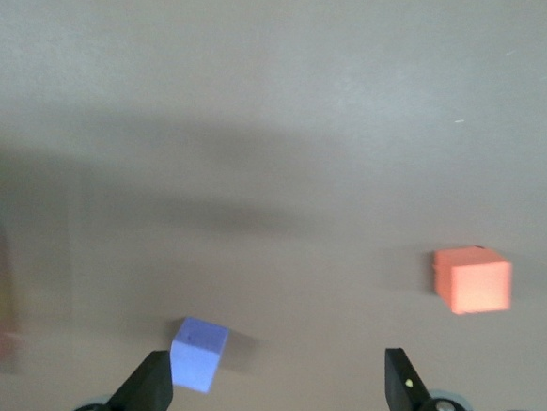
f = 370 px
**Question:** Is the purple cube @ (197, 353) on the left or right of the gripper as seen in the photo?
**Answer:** left

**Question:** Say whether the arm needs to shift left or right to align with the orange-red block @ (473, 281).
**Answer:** right

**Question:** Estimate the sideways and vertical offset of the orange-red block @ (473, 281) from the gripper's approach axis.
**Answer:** 0.204 meters to the right, 0.036 meters down

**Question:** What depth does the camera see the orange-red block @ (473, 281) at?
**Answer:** 0.407 meters

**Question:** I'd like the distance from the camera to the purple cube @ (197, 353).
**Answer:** 0.442 meters

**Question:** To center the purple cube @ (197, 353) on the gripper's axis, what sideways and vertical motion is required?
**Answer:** 0.115 meters to the left, 0.132 meters down

